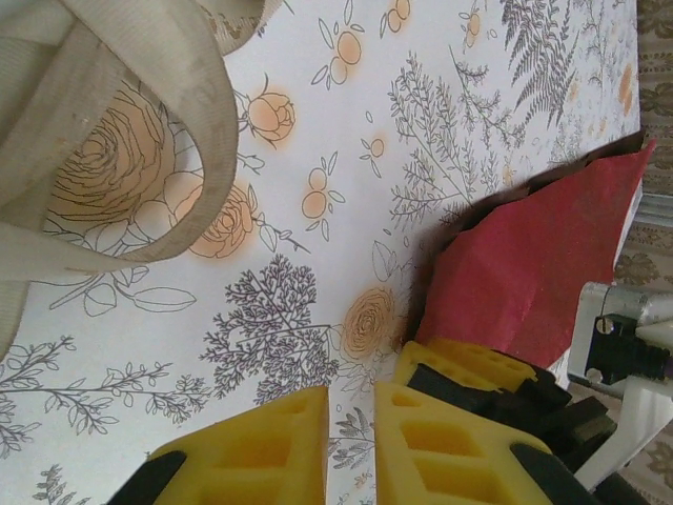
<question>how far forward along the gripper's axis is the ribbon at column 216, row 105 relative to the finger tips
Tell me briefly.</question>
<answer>About 0.042 meters along the axis.</answer>
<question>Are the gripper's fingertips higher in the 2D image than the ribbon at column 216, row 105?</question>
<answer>No.</answer>
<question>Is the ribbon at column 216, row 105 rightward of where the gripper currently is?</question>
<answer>no</answer>
